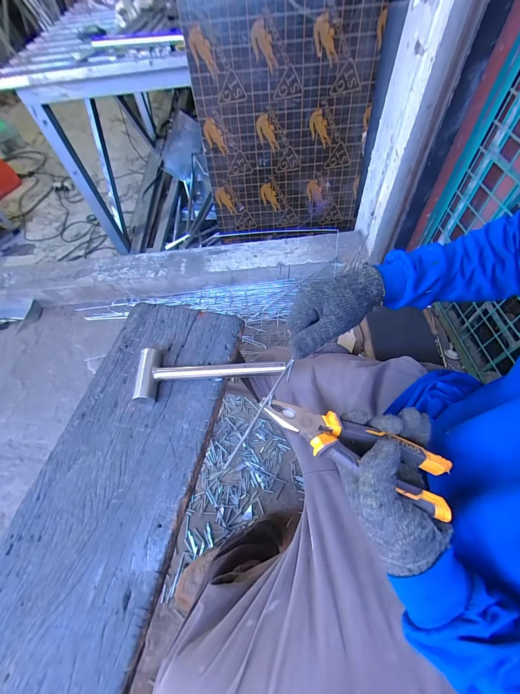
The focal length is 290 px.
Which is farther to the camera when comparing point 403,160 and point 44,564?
point 403,160

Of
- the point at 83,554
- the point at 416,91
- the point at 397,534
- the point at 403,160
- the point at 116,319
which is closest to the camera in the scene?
the point at 397,534

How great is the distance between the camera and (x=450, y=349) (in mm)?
906

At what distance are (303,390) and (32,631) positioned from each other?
1.605 feet

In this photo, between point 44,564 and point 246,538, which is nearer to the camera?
point 44,564

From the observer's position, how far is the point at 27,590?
387 millimetres

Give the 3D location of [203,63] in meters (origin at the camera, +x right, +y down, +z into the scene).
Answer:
(-0.160, -0.798, 0.804)

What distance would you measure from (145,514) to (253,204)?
1067mm

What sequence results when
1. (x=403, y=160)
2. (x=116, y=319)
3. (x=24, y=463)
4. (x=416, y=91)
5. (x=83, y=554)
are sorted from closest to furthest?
(x=83, y=554) → (x=416, y=91) → (x=403, y=160) → (x=24, y=463) → (x=116, y=319)

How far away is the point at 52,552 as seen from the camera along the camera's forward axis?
0.41 meters

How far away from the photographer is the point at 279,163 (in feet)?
3.29

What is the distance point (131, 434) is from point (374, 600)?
39.8 cm

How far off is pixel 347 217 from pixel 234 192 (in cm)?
46.3

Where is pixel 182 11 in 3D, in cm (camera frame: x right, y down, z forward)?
(-20.5, -88.1, 75.2)

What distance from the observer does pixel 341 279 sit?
1.188 feet

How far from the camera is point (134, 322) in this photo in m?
0.59

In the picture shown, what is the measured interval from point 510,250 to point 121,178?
246.1 cm

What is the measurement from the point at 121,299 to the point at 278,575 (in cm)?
107.8

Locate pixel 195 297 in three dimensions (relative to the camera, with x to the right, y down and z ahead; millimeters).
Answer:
(-248, -189, 1103)

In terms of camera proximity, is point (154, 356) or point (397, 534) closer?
point (397, 534)

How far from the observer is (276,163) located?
1.01 metres

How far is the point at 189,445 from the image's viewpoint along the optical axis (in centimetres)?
45.8

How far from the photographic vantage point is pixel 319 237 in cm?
111.0
